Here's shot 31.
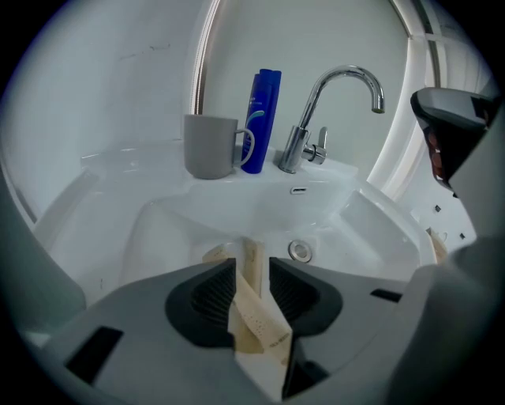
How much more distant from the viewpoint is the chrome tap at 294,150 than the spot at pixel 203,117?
126 mm.
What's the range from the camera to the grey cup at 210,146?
155 mm.
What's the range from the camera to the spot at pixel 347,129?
475 mm.
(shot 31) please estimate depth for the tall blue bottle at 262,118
170 mm.
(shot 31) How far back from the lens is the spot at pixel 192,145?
154 mm.
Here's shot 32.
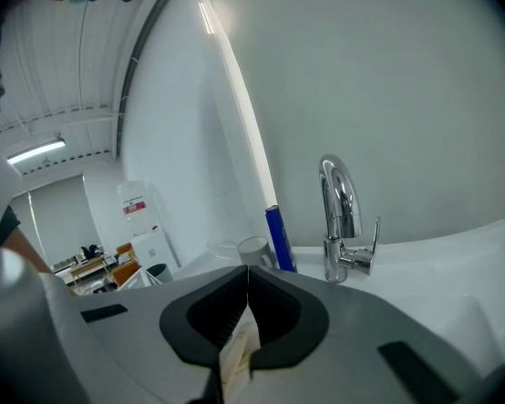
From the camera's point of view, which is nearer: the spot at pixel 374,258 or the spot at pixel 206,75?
The spot at pixel 374,258.
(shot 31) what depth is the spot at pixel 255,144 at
198 mm.
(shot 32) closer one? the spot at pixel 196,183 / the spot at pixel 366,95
The spot at pixel 366,95.
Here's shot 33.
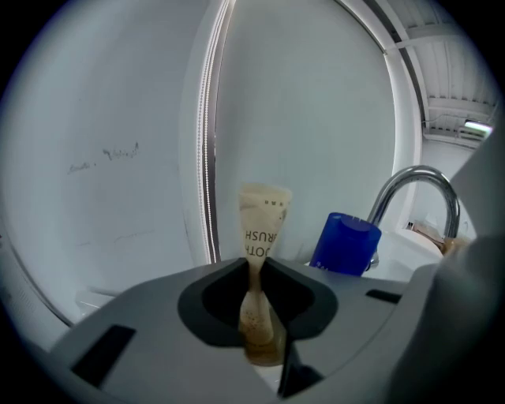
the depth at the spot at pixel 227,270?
80 mm.
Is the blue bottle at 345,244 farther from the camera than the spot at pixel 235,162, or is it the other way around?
The spot at pixel 235,162.
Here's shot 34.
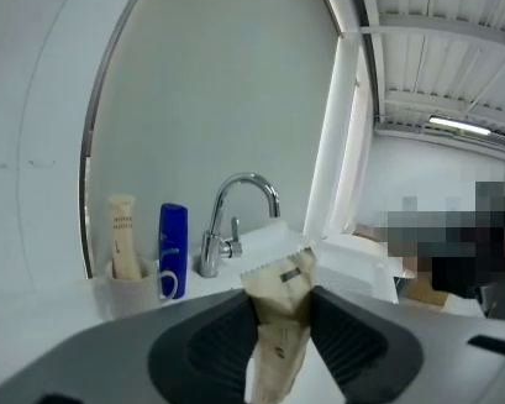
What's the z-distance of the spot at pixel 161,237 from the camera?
313 mm.
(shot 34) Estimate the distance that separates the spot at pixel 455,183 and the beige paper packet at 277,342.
4879 mm.
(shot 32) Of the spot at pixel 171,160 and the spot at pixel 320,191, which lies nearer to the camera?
The spot at pixel 320,191.
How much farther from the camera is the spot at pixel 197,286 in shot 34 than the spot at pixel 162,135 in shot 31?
197 mm.
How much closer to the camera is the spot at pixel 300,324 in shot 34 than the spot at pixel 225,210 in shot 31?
141 mm.
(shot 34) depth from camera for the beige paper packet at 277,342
95 mm.
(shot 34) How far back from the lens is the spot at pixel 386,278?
469 mm.
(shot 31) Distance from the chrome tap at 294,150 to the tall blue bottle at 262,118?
115 mm.
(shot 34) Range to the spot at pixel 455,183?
2546 mm.
